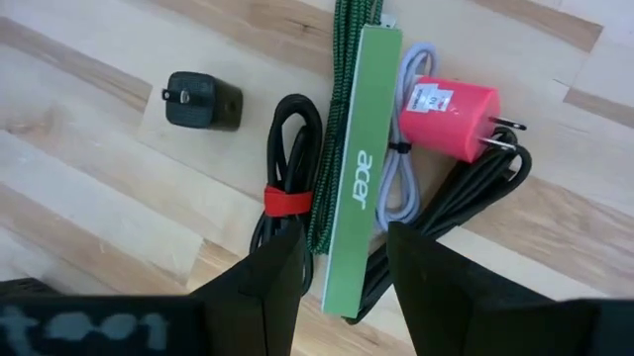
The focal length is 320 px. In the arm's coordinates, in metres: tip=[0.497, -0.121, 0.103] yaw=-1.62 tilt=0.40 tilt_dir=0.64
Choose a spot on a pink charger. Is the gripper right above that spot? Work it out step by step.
Pink charger: at (448, 117)
Where the gripper would land: (357, 227)
Offset right in the picture ≈ 0.039 m
Offset up in the picture ≈ 0.048 m
Picture right, in the arm's axes = (cos(yaw), sin(yaw)) = (cos(-1.62), sin(-1.62)) = (-0.049, -0.999)
Picture up, in the arm's axes = (-sin(yaw), cos(yaw)) = (0.999, -0.049)
Move = offset right · picture right + offset up · picture up = 0.039 · (-0.049, -0.999) + 0.048 · (0.999, -0.049) = (0.046, -0.041) m
New position = tip + move = (0.497, -0.121) + (0.046, -0.041) = (0.543, -0.162) m
Length of the move = √(0.046² + (-0.041)²) = 0.062 m
Lined up (within 0.02 m)? 0.062 ≥ 0.02, so no
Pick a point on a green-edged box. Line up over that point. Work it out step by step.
Green-edged box: at (353, 173)
Where the gripper would land: (357, 227)
Offset right in the picture ≈ -0.001 m
Offset up in the picture ≈ 0.021 m
Picture right, in the arm's axes = (cos(yaw), sin(yaw)) = (cos(-1.62), sin(-1.62)) = (-0.049, -0.999)
Picture up, in the arm's axes = (-sin(yaw), cos(yaw)) = (0.999, -0.049)
Move = offset right · picture right + offset up · picture up = -0.001 · (-0.049, -0.999) + 0.021 · (0.999, -0.049) = (0.021, 0.000) m
New position = tip + move = (0.497, -0.121) + (0.021, 0.000) = (0.518, -0.121) m
Length of the move = √(0.021² + 0.000²) = 0.021 m
Already lined up (within 0.02 m)? 0.021 ≥ 0.02, so no
